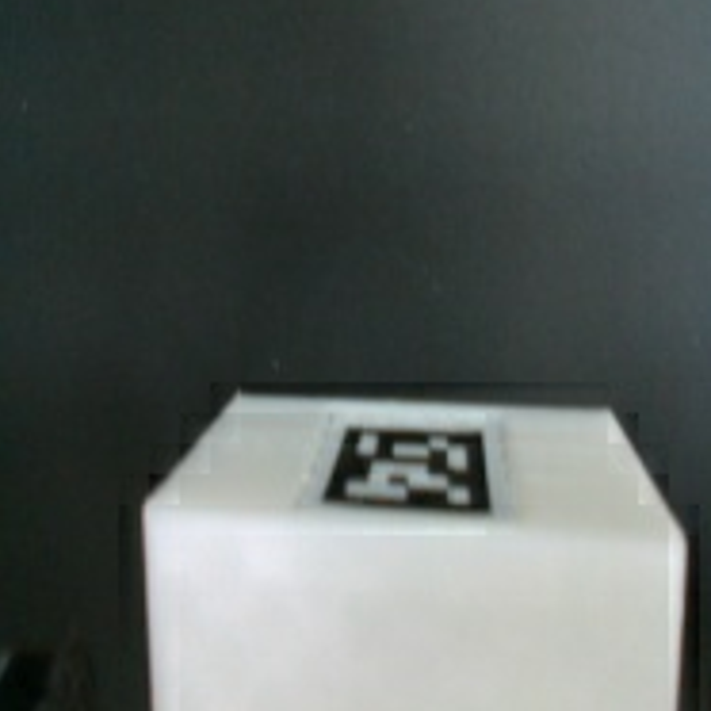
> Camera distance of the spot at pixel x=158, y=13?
The camera is 94mm from the spot at pixel x=158, y=13.
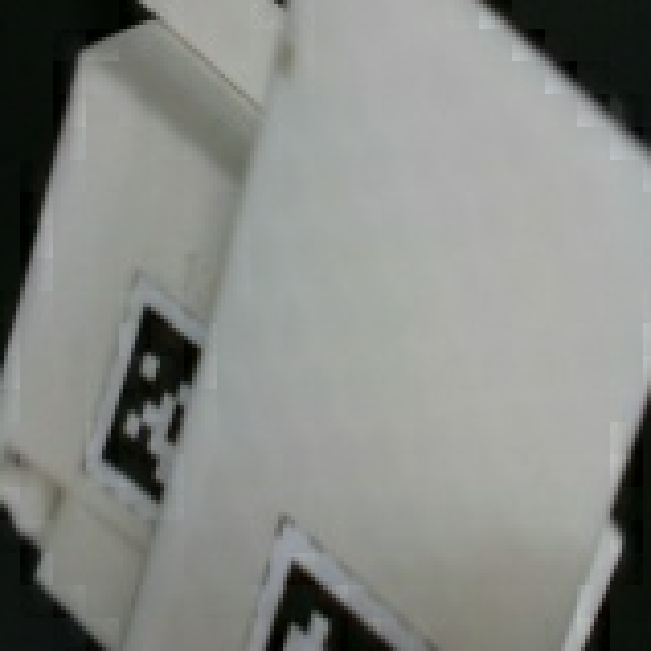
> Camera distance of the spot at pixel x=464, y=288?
The camera is 91mm from the spot at pixel x=464, y=288.
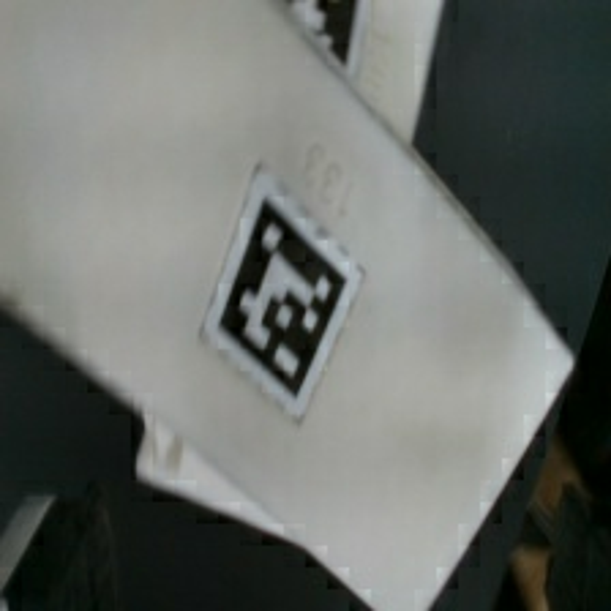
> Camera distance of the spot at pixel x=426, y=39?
The camera is 110mm from the spot at pixel x=426, y=39.
